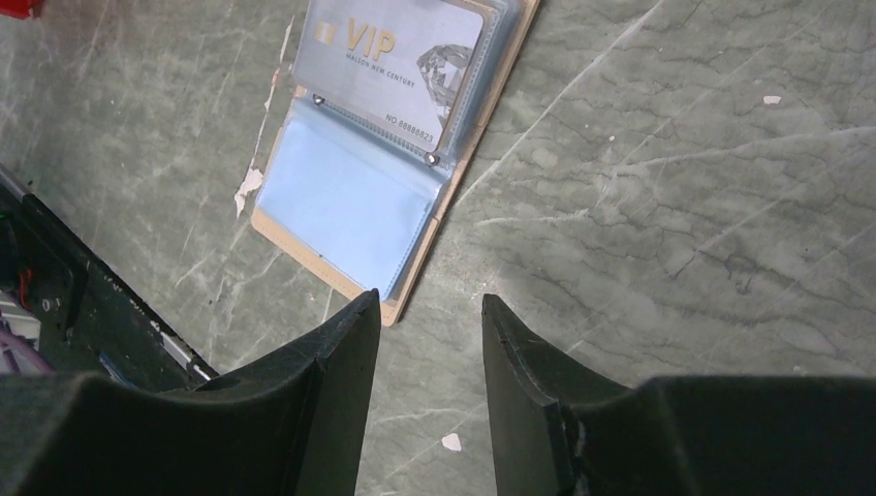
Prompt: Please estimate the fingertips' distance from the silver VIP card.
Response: around 0.104m

